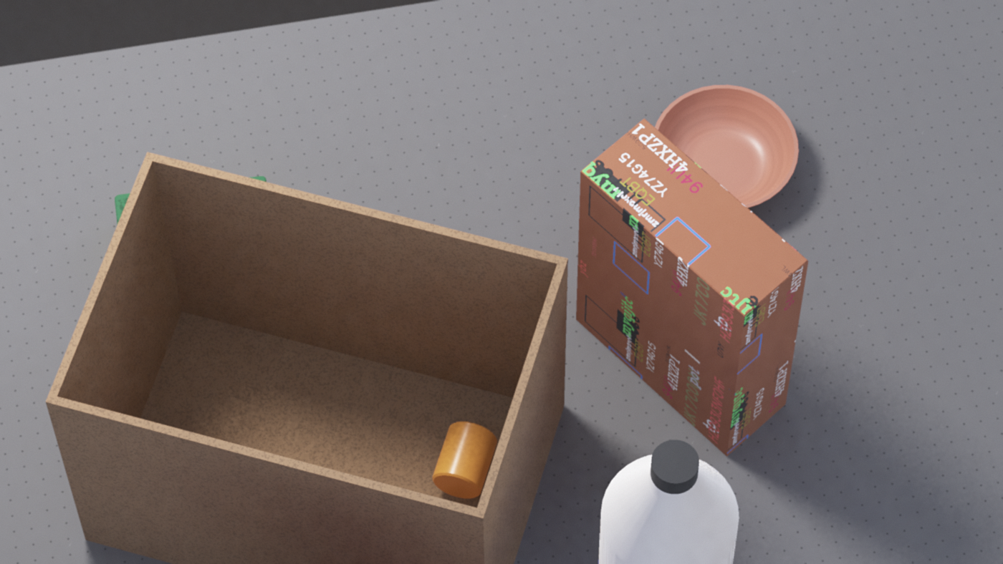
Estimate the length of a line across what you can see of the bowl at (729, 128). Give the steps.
Actual size ≈ 10.4 cm
Edge pixels: (688, 92), (788, 179)
Apparent size = √((788 − 688)² + (179 − 92)²) = 133 px
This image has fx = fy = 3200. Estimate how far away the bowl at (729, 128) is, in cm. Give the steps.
Depth = focal length × actual size ÷ apparent size = 3200 × 10.4 ÷ 133 = 250.2 cm
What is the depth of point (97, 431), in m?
2.121
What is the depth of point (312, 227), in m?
2.210
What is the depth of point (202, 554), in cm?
225.6
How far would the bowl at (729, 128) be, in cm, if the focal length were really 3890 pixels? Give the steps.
Depth = focal length × actual size ÷ apparent size = 3890 × 10.4 ÷ 133 = 304.2 cm
